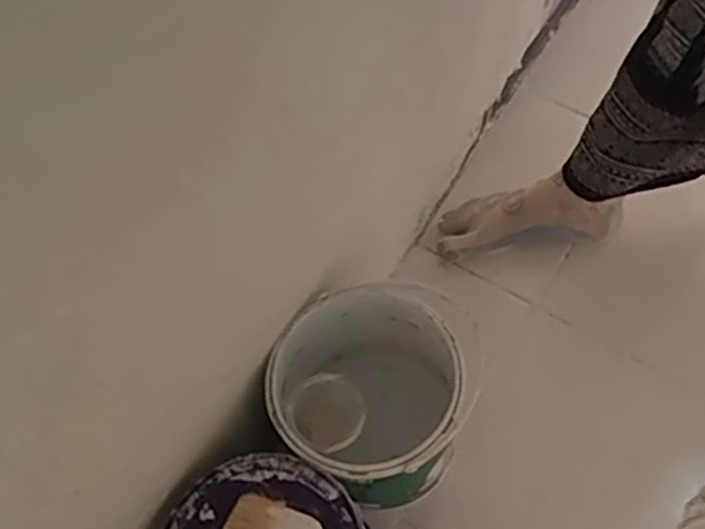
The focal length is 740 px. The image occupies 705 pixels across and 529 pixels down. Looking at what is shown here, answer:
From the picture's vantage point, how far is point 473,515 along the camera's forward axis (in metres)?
0.791

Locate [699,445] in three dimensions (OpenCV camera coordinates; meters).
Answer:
(0.389, 0.202, 0.797)

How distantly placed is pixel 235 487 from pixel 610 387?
45.7cm

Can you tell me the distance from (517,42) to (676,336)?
43.9 cm

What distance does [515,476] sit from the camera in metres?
0.813

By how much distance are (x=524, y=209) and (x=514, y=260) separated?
0.223 ft

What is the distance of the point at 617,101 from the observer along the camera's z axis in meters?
0.807

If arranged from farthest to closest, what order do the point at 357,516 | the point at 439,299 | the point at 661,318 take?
1. the point at 661,318
2. the point at 439,299
3. the point at 357,516

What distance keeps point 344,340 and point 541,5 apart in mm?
549

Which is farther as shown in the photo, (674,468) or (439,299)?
(674,468)

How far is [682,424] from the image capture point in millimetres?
812

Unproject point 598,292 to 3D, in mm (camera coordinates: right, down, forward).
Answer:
(304, 35, 894)

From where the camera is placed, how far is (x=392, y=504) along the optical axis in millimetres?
790

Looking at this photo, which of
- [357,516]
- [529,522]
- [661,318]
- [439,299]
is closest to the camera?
[357,516]

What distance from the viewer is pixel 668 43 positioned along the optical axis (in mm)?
720

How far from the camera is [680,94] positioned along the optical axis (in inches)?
29.12

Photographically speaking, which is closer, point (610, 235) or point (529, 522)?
point (529, 522)

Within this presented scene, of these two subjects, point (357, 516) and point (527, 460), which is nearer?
point (357, 516)

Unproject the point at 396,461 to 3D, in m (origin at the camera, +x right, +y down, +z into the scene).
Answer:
(0.038, 0.172, 0.638)

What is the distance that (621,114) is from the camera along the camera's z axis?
0.809m

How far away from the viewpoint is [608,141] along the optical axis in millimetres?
821

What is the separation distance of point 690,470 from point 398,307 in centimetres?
37.7

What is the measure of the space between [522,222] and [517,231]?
0.013m
